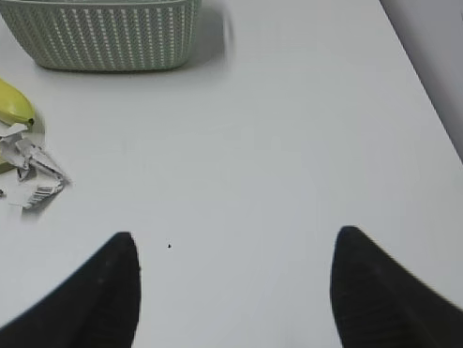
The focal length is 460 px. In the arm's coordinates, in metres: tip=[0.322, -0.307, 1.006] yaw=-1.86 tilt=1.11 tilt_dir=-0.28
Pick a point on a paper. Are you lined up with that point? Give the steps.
Paper: pixel (34, 170)
Going straight down, the gripper lands: below the picture
Error right in the picture ≈ -0.182 m
Error up in the picture ≈ 0.208 m
Picture right, in the arm's axes = (cos(yaw), sin(yaw)) = (cos(-1.86), sin(-1.86)) = (-0.285, -0.958)
Picture up, in the arm's axes = (-sin(yaw), cos(yaw)) = (0.958, -0.285)
Move = error right * picture right + error up * picture up = -0.182 * (-0.285, -0.958) + 0.208 * (0.958, -0.285) = (0.251, 0.115) m
Goal = tip + move = (0.322, -0.307) + (0.251, 0.115) = (0.573, -0.192) m
Distance to move = sqrt(0.251^2 + 0.115^2) = 0.276 m
Lined up (within 0.02 m)? 0.276 >= 0.02, so no
